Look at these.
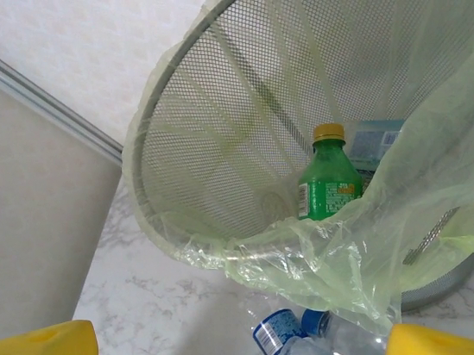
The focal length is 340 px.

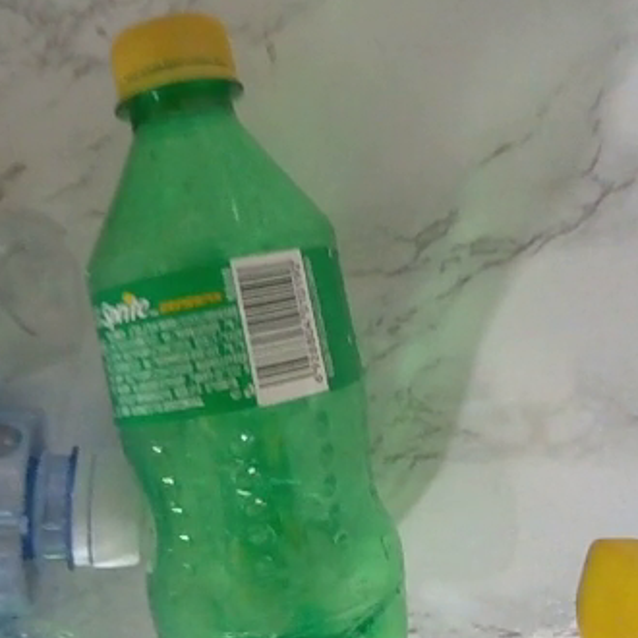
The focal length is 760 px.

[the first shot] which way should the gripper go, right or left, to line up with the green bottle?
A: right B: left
A
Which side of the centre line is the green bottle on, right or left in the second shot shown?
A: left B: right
A
